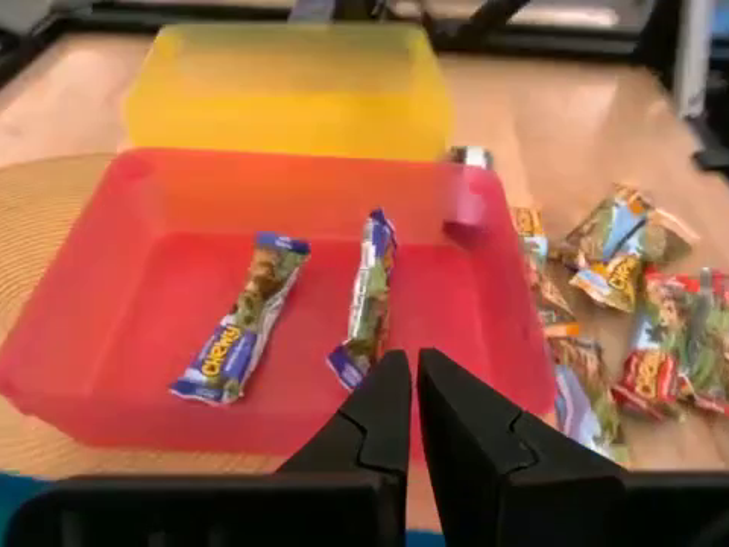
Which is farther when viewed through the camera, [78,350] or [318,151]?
[318,151]

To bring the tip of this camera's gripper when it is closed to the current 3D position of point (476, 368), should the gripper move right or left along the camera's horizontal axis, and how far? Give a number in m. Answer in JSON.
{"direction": "right", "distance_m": 0.059}

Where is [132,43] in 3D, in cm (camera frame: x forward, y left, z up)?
(59.6, 28.2, 28.0)

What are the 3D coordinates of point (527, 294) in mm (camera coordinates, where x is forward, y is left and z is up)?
(257, -85, -11)

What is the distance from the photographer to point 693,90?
53.4 centimetres

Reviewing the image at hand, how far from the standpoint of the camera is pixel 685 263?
1.231 ft

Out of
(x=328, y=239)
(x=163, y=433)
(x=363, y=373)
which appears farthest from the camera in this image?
(x=328, y=239)

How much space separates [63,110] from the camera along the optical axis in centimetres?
49.1

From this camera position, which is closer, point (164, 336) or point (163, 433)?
point (163, 433)

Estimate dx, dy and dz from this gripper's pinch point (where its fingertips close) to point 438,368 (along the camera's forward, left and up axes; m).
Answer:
(-0.015, -0.004, 0.002)

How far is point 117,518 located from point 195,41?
1.675 ft

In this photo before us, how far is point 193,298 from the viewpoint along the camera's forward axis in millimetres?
331

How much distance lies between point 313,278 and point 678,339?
0.780 ft

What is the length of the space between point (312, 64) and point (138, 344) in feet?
1.000

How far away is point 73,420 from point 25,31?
0.545 metres

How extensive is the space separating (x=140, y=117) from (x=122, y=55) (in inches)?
10.41

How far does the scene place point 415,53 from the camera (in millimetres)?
466

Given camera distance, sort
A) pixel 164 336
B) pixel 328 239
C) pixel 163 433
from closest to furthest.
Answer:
pixel 163 433
pixel 164 336
pixel 328 239

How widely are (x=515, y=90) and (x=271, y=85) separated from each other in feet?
0.903

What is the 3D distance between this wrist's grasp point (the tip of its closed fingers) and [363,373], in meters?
0.174

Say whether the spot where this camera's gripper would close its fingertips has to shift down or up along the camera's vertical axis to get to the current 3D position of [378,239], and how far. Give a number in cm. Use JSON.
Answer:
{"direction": "up", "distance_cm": 4.3}

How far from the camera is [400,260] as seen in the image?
363mm

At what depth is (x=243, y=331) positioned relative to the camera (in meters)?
0.292

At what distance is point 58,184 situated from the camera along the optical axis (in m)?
0.409

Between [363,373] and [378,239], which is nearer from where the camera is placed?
[363,373]

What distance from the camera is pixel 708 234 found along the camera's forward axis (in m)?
0.400

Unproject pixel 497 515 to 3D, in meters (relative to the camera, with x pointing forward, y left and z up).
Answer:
(0.061, -0.017, -0.031)
